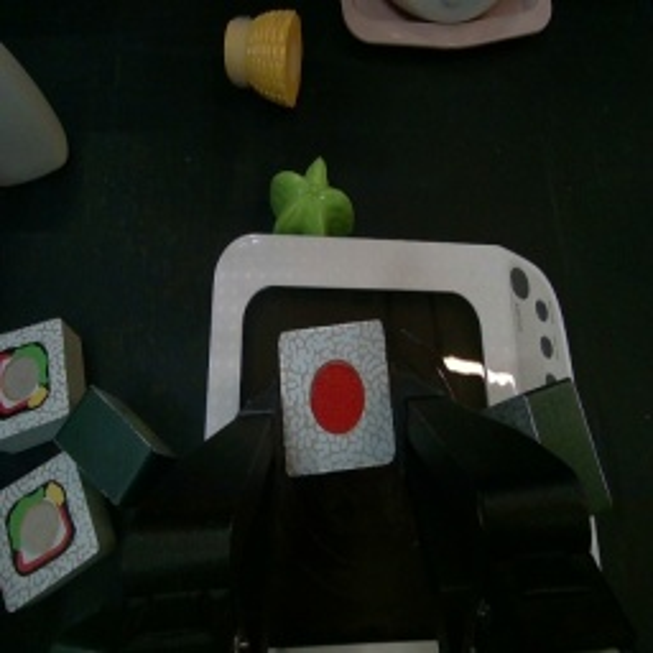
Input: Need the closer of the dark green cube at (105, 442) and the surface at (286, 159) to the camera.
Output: the dark green cube at (105, 442)
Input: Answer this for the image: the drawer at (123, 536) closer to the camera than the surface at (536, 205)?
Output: I don't see the drawer anywhere in the frame.
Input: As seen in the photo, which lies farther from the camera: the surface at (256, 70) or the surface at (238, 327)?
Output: Looks like the surface at (256, 70).
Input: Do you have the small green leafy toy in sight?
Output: Yes.
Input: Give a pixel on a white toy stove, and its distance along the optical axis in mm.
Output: (258, 269), 188 mm
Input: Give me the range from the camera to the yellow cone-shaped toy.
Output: Somewhere near 222 mm.
